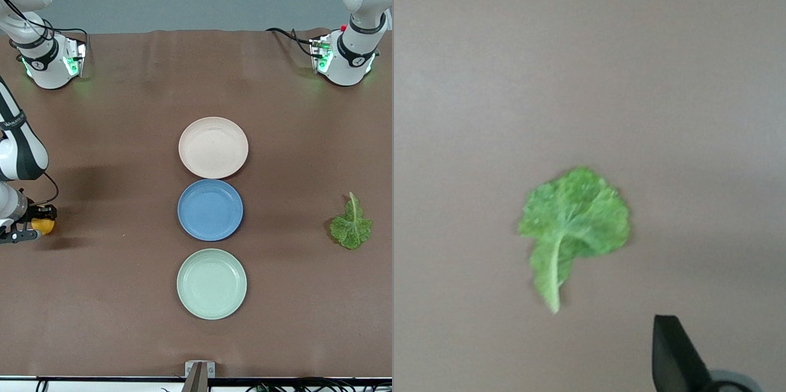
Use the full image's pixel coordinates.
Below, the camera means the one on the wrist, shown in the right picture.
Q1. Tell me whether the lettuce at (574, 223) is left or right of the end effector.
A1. The lettuce at (574, 223)? right.

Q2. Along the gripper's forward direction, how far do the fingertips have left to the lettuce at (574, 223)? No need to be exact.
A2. About 39 centimetres along the axis.

